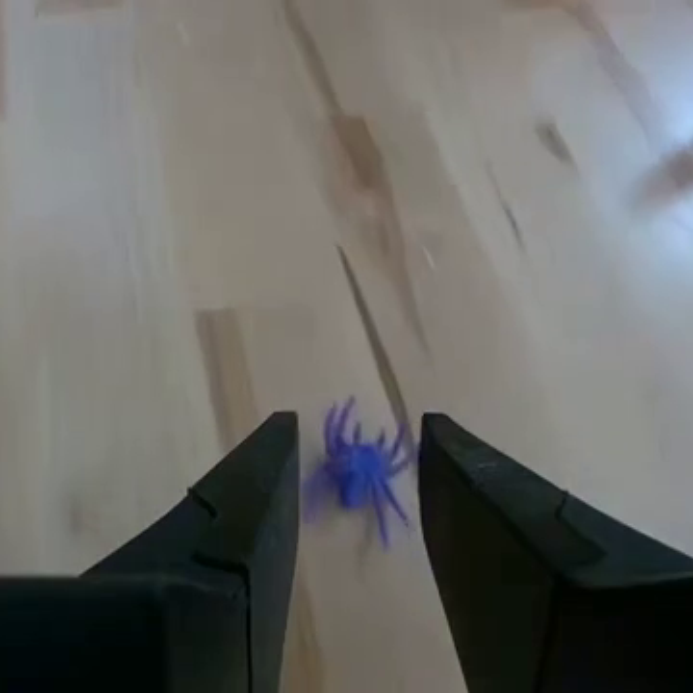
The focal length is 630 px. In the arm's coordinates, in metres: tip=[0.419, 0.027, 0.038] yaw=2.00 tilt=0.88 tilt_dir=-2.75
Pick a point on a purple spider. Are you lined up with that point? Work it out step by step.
Purple spider: at (360, 468)
Where the gripper would land if lowered straight down: (348, 512)
Error right in the image ≈ 0.004 m
Error up in the image ≈ 0.010 m
Image right, in the arm's axes = (cos(yaw), sin(yaw)) = (cos(2.00), sin(2.00)) = (-0.416, 0.909)
Image up, in the arm's axes = (-sin(yaw), cos(yaw)) = (-0.909, -0.416)
Move = error right * image right + error up * image up = 0.004 * (-0.416, 0.909) + 0.010 * (-0.909, -0.416) = (-0.011, -0.001) m
Goal = tip + move = (0.419, 0.027) + (-0.011, -0.001) = (0.408, 0.026) m
Length of the move = sqrt((-0.011)^2 + (-0.001)^2) = 0.011 m
Lined up (within 0.02 m)? 0.011 < 0.02, so yes
